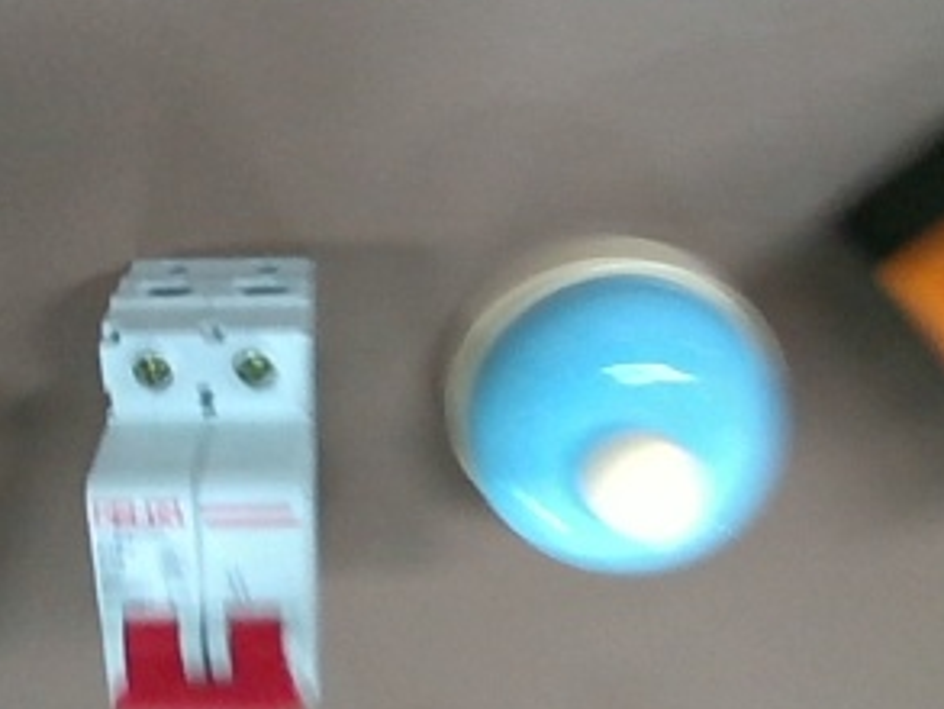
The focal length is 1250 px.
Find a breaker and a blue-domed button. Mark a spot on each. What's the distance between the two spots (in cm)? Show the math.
Breaker: pixel (211, 488), depth ≈ 20.1 cm
Blue-domed button: pixel (616, 404), depth ≈ 22.0 cm
Difference across the image ≈ 7.1 cm
Depth difference = 22.0 − 20.1 = 1.9 cm
Straight-line distance = √(difference across the image² + depth difference²) = √(7.1² + 1.9²) = 7.3 cm
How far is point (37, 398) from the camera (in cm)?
26.6
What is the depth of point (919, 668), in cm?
29.2
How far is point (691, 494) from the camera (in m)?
0.22
